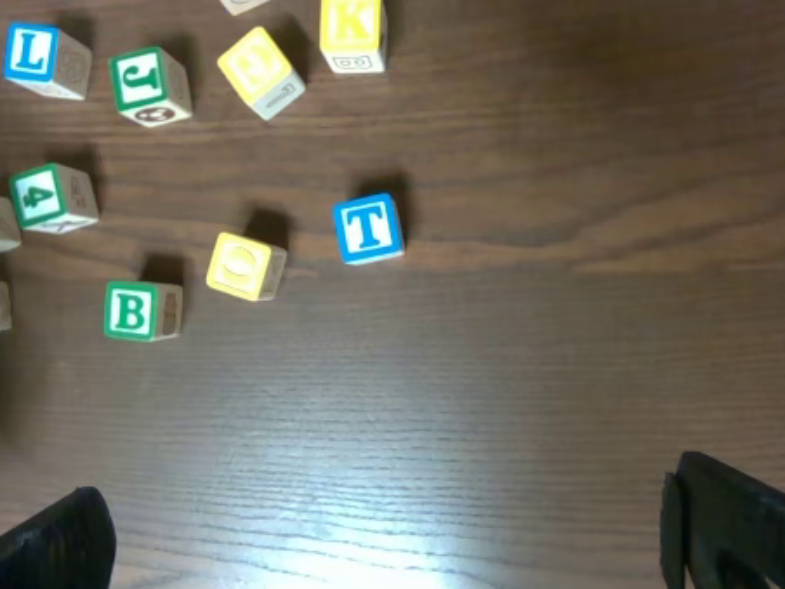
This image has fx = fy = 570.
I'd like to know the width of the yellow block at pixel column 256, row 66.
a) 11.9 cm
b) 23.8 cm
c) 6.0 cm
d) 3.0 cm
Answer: d) 3.0 cm
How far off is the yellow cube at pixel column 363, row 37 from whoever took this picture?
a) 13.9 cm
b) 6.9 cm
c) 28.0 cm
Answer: c) 28.0 cm
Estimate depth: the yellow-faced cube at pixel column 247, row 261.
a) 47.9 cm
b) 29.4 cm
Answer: b) 29.4 cm
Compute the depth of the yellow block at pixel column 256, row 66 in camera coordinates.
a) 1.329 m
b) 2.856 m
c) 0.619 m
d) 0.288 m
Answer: d) 0.288 m
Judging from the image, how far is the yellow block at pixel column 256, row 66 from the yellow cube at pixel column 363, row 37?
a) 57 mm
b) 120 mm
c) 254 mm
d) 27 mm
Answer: a) 57 mm
